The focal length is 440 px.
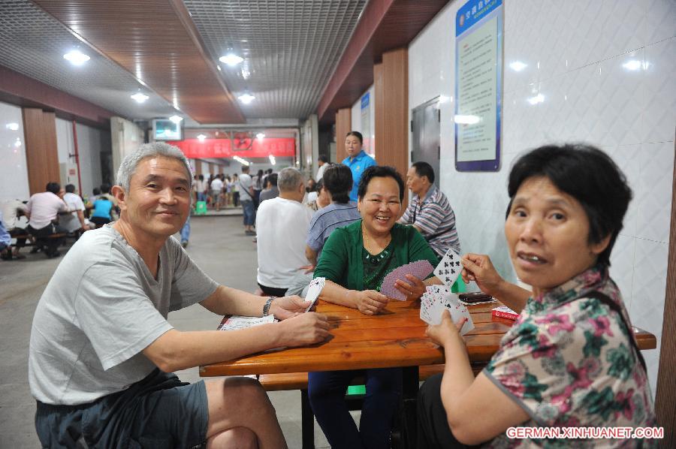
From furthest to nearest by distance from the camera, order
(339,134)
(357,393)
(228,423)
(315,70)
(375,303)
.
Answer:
(339,134), (315,70), (357,393), (375,303), (228,423)

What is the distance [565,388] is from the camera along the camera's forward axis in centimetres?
86

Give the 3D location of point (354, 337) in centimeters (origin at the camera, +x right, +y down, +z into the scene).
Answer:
(5, 36, 141)

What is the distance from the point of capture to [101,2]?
438cm

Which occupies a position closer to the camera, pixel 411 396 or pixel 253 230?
pixel 411 396

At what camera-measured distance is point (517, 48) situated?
2848 mm

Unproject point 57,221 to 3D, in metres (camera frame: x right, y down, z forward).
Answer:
(-5.02, -0.06, 7.85)

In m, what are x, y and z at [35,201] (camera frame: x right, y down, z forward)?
(-5.15, -0.39, 7.47)

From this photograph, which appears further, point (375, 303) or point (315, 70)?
point (315, 70)

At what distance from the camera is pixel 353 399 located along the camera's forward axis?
205 cm

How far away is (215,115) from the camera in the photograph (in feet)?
41.2

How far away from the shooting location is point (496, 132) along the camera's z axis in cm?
313

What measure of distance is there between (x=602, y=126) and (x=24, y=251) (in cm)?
974

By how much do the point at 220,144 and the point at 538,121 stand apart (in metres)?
16.7

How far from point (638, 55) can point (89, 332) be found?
2.30 m

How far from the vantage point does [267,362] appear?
1229 millimetres

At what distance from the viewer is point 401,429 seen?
144 cm

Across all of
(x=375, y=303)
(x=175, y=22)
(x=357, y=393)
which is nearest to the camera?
(x=375, y=303)

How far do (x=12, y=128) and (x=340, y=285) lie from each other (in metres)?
9.76

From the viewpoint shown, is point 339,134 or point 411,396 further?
point 339,134

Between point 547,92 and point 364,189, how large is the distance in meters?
1.28

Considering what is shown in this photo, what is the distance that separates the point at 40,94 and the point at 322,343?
10.1m

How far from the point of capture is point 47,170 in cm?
955
